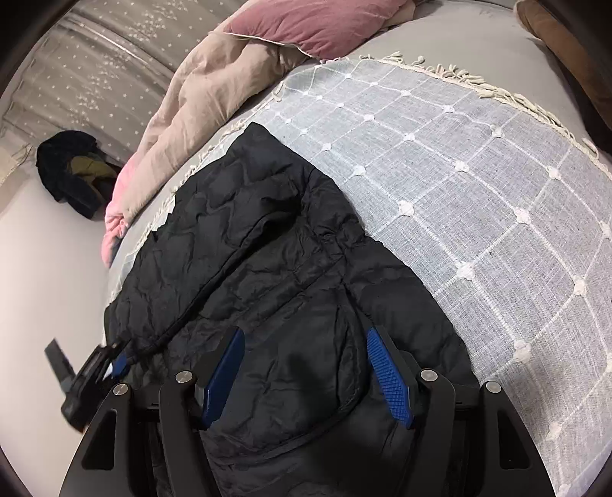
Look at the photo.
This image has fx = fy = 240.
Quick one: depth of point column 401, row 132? ~0.221 m
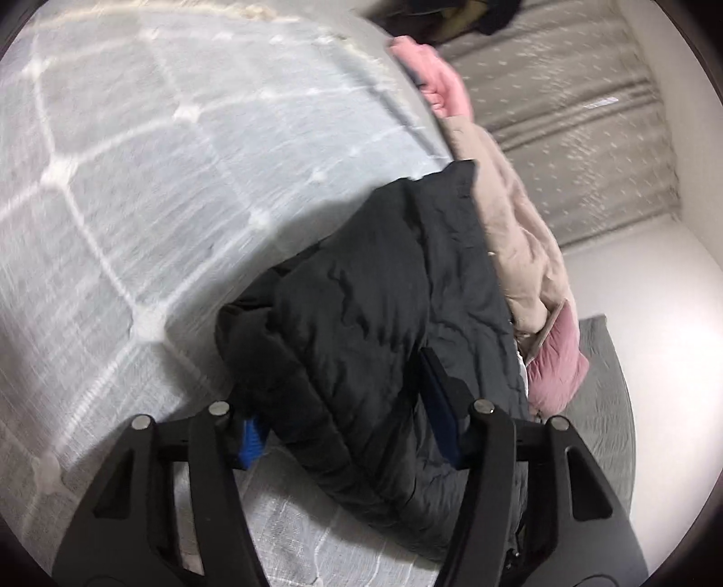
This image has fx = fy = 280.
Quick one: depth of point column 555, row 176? ~1.573 m
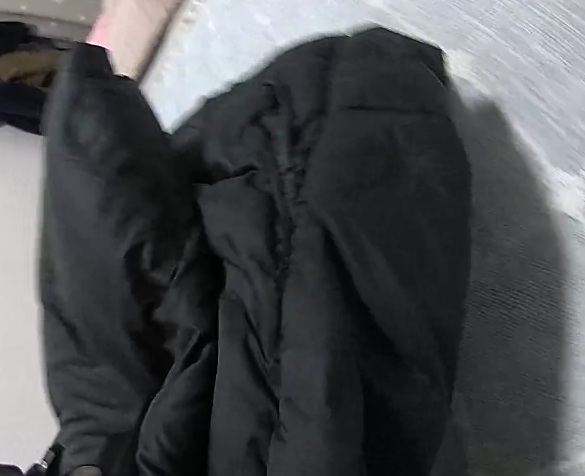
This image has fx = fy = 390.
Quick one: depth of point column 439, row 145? ~0.102 m
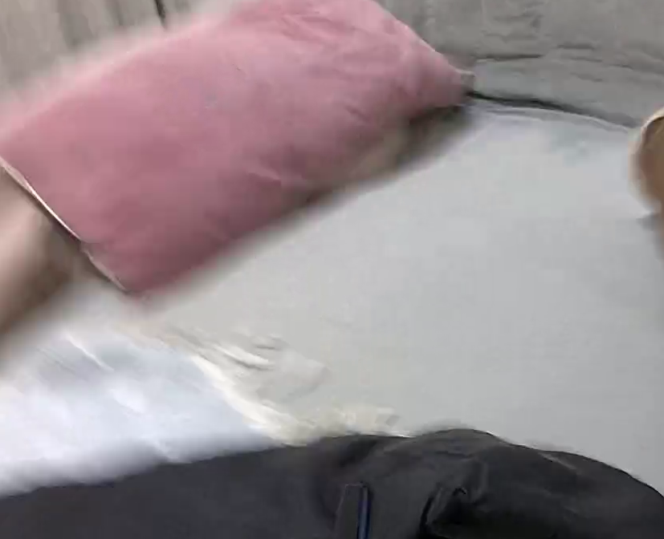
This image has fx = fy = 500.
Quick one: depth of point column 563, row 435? ~0.224 m
